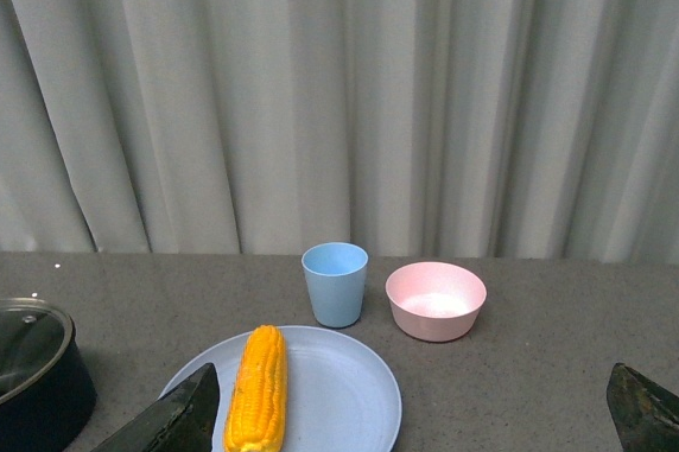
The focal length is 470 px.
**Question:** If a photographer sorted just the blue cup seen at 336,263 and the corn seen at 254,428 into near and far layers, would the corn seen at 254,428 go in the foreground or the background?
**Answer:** the foreground

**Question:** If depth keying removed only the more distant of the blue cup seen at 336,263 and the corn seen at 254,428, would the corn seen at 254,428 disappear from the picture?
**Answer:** no

